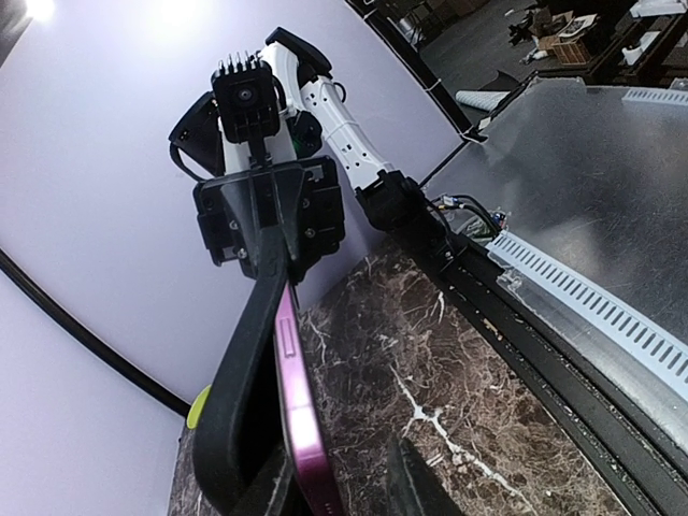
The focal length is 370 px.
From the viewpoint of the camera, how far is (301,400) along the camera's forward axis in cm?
7.6

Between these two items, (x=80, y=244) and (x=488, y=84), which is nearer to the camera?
(x=80, y=244)

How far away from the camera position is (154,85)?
0.634 metres

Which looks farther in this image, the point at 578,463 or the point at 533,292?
the point at 533,292

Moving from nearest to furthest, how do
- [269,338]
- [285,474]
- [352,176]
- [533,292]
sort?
[285,474], [269,338], [533,292], [352,176]

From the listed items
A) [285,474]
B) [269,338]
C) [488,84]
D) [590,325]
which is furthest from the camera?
[488,84]

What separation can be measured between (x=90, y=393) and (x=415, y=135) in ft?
3.145

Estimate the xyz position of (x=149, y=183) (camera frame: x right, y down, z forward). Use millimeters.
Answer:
(-394, -161, 708)

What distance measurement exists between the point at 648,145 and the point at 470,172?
35.8cm

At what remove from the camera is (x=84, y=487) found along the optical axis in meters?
0.514

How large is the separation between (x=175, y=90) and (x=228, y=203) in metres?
0.590

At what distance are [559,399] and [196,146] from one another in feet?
1.288

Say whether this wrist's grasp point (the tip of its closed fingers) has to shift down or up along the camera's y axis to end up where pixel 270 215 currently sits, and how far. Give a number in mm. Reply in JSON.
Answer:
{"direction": "up", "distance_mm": 78}

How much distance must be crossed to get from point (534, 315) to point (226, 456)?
0.380 m

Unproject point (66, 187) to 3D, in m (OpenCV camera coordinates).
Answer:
(-0.612, -0.162, 0.675)

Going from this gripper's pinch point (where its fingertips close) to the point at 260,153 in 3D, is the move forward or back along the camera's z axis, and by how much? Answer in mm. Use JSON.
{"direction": "forward", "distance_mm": 139}

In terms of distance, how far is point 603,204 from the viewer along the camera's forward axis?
372 millimetres

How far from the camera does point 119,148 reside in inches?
26.34

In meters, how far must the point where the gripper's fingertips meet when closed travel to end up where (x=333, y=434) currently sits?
0.409

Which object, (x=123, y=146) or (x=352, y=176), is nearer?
(x=352, y=176)

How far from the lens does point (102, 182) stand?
68.8 cm

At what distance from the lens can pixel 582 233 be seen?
1.228 ft

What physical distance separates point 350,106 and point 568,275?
0.543 meters

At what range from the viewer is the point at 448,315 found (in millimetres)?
466

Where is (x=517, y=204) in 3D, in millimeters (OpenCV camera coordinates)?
(273, -81, 503)

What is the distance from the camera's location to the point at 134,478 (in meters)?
0.630

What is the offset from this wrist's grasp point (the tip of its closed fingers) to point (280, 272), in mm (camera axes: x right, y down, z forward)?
(-23, -49, 41)
